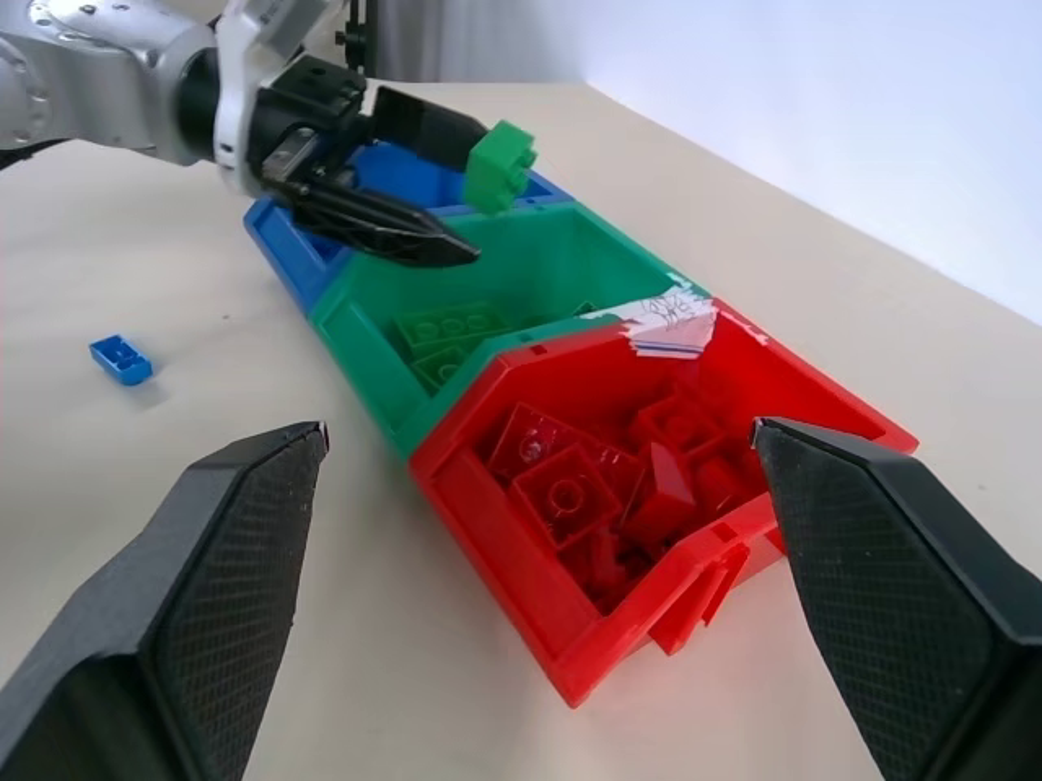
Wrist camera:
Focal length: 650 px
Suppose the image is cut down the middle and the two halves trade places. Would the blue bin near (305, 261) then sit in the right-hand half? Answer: Yes
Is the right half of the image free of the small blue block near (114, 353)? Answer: Yes
